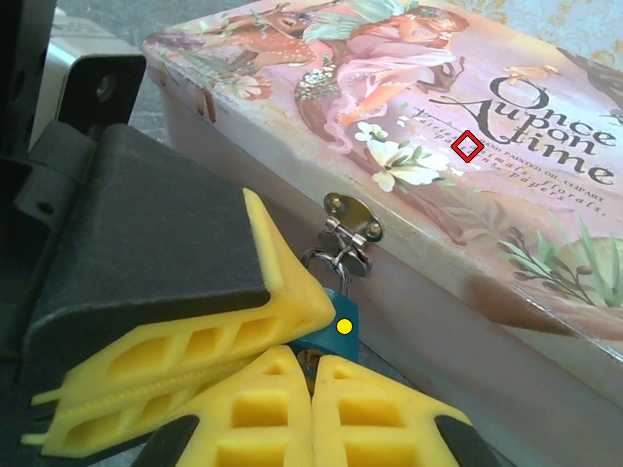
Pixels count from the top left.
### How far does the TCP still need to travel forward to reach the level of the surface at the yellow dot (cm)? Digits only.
1.0

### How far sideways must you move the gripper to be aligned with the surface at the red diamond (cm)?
right: 5.4

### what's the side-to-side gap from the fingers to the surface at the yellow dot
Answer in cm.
right: 0.7

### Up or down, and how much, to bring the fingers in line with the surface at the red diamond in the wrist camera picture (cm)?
up: 4.0

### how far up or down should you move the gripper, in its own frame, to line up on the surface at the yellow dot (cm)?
up: 0.6

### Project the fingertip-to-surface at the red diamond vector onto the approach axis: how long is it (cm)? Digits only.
6.8

